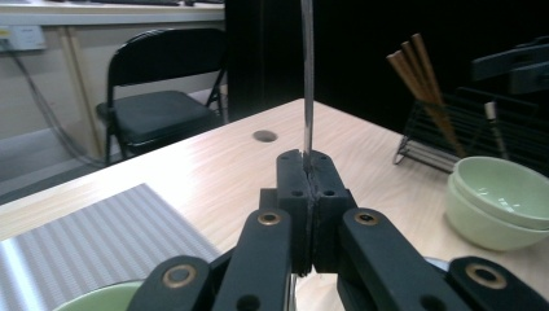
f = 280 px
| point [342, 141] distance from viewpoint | 58.1 centimeters |
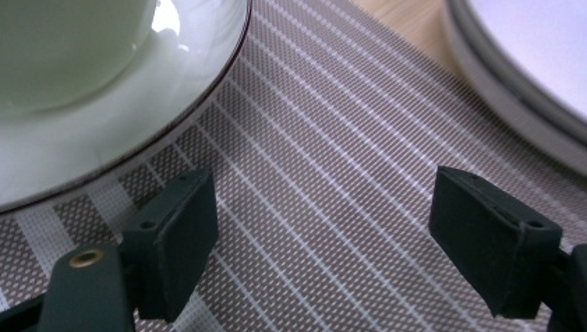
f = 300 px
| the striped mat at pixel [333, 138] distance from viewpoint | 13.2 centimeters |
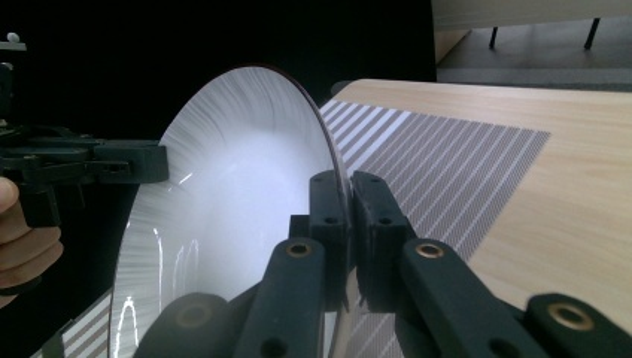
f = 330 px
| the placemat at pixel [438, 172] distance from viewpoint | 31.4 centimeters |
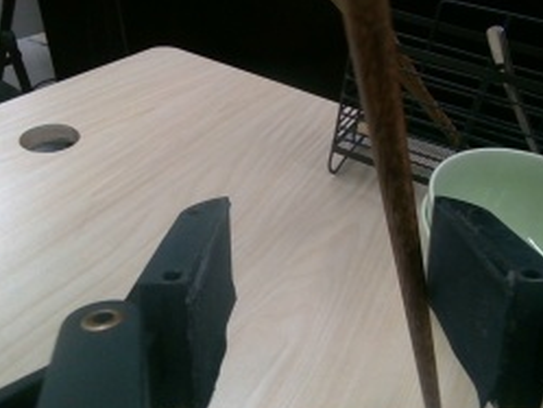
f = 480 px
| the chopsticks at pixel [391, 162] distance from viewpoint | 7.4 centimeters |
